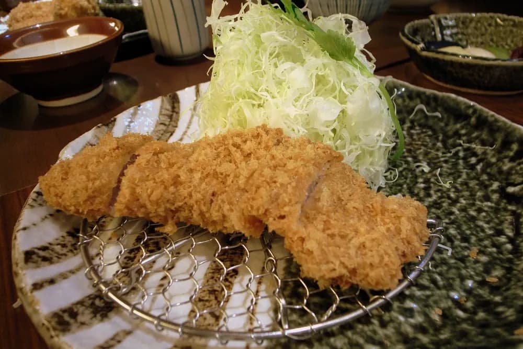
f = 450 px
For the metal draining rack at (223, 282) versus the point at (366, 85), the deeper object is the point at (366, 85).
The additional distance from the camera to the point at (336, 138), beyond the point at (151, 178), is 4.3 centimeters.
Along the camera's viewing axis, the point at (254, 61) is 28.6 centimeters out.
